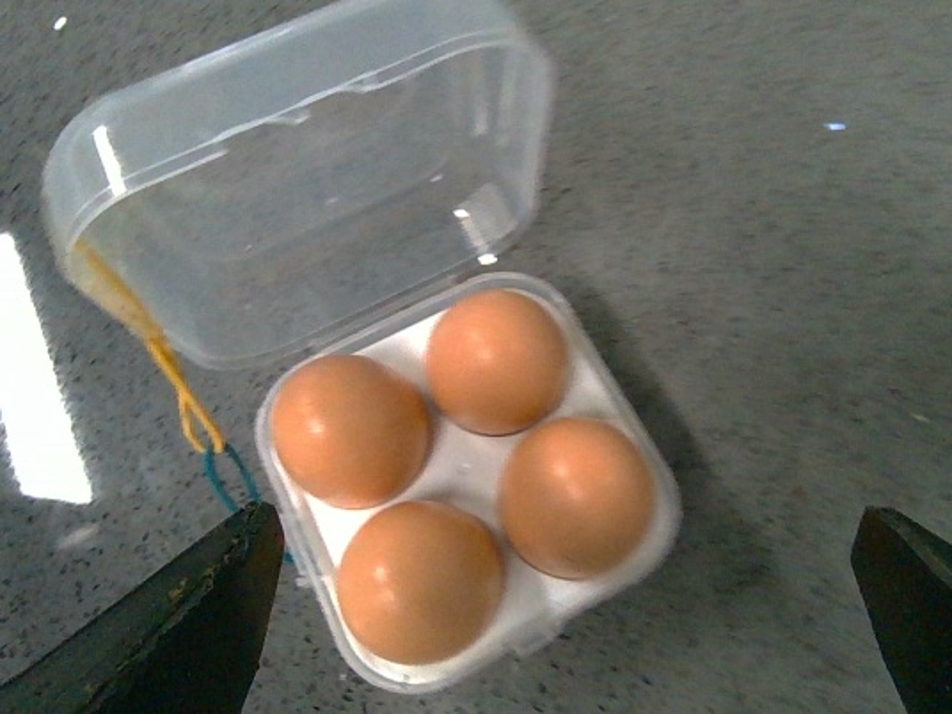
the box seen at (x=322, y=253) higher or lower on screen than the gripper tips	higher
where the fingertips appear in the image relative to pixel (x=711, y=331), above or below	below
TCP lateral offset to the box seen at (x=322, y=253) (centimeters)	6.0 to the left
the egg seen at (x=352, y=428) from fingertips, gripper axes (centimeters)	4.5 to the left, 3.4 down, 7.2 forward
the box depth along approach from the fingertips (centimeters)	12.1
